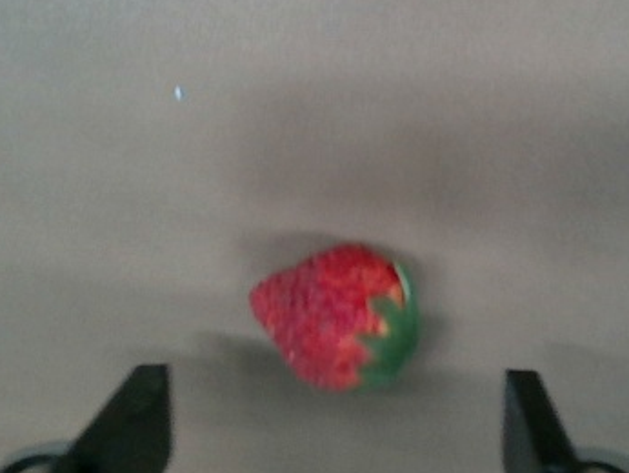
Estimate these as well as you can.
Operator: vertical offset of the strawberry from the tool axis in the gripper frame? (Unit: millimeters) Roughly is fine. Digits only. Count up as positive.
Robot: 23
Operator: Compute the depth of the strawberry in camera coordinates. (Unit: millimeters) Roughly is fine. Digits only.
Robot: 152
